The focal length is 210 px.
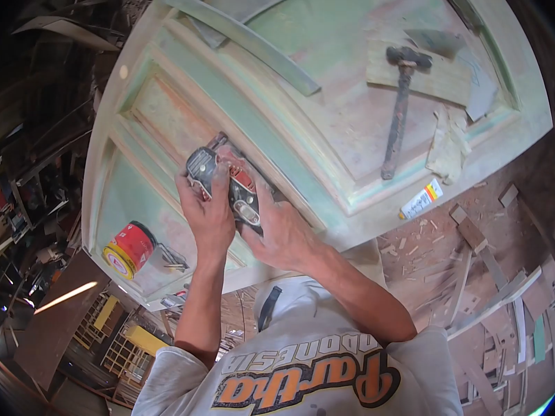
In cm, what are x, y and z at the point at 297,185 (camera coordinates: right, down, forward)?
(4.1, -4.6, 43.2)

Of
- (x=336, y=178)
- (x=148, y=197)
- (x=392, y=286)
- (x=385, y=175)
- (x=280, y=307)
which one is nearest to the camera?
(x=385, y=175)

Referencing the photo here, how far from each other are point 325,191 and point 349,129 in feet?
0.444

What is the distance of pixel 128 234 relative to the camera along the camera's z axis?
0.597 meters

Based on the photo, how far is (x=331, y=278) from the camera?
29.3 centimetres

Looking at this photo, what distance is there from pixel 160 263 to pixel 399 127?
916mm

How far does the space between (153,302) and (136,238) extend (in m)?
0.817

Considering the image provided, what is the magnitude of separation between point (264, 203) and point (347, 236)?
0.259 m

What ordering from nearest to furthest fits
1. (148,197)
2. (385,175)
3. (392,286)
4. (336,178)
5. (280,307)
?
1. (385,175)
2. (336,178)
3. (280,307)
4. (148,197)
5. (392,286)

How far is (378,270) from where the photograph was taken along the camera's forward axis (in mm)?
571

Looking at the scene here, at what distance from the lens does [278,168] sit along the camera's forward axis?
41.5 cm

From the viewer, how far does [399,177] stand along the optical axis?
0.373m

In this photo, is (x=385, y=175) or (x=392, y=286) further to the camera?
(x=392, y=286)

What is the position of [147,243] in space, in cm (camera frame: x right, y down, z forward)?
(-44.9, 11.9, 63.3)

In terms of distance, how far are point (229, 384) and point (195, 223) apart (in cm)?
23.3

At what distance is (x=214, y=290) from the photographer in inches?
12.82

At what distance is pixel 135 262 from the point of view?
22.87 inches

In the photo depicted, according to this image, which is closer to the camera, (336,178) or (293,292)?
(336,178)

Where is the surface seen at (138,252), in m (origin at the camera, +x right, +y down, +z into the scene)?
(-0.469, 0.145, 0.601)

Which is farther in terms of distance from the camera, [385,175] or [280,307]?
[280,307]

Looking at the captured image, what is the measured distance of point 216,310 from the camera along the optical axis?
343 mm

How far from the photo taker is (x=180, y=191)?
0.299m

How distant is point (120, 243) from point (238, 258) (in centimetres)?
41.2
